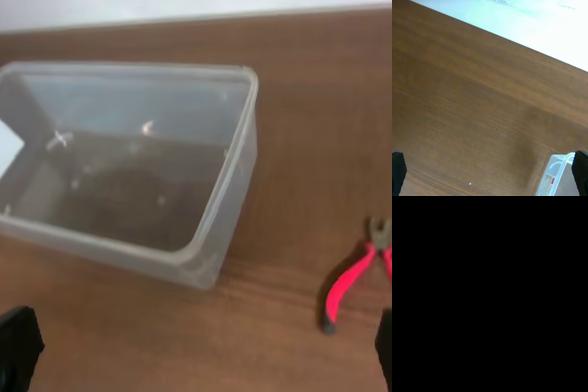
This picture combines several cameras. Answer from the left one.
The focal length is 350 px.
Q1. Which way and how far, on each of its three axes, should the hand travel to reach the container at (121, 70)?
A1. left by 8.6 centimeters, up by 3.8 centimeters, forward by 30.0 centimeters

